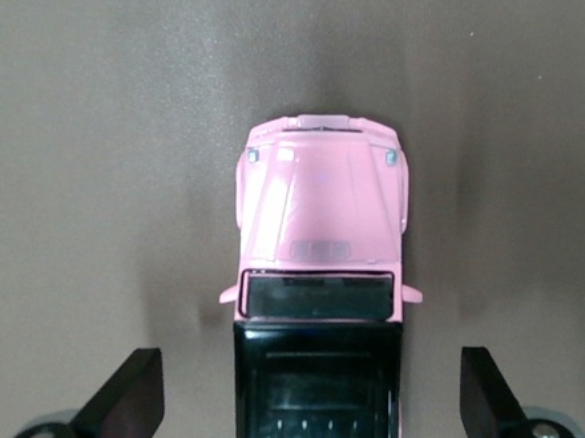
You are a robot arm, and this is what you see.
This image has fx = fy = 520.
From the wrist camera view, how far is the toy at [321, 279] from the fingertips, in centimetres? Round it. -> 4
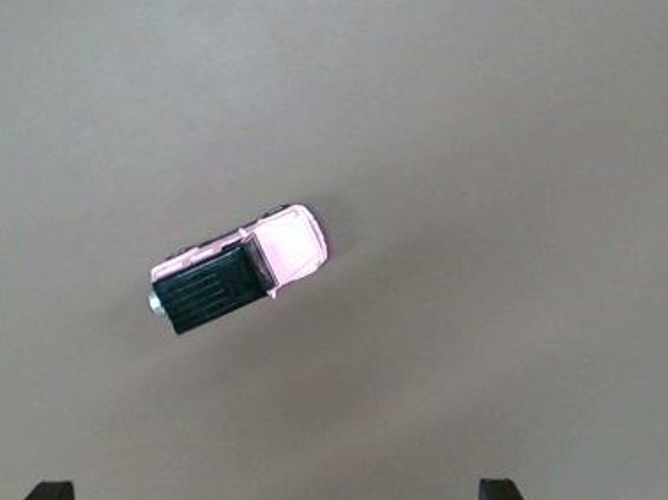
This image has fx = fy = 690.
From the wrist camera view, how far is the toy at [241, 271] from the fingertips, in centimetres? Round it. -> 31
